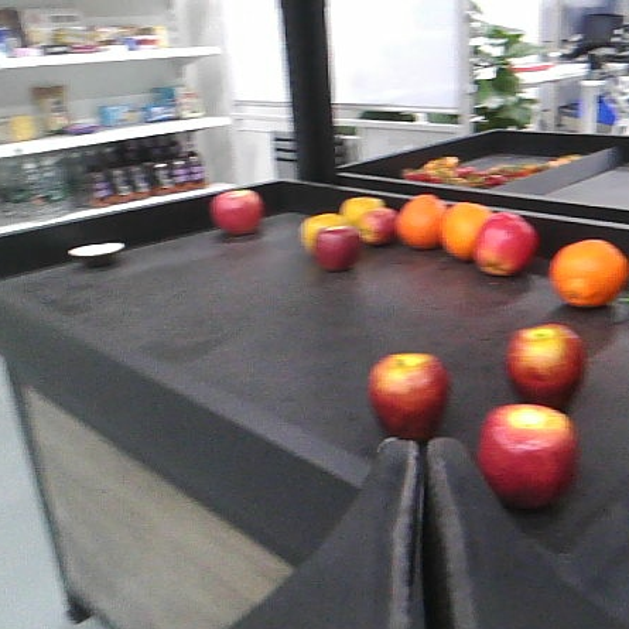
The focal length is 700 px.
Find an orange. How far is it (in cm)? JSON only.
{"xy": [588, 272], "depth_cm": 89.7}
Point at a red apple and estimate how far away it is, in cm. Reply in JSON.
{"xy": [506, 239], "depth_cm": 104.1}
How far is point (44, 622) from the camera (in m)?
1.390
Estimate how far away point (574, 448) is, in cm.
52.1
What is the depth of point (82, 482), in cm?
110.5
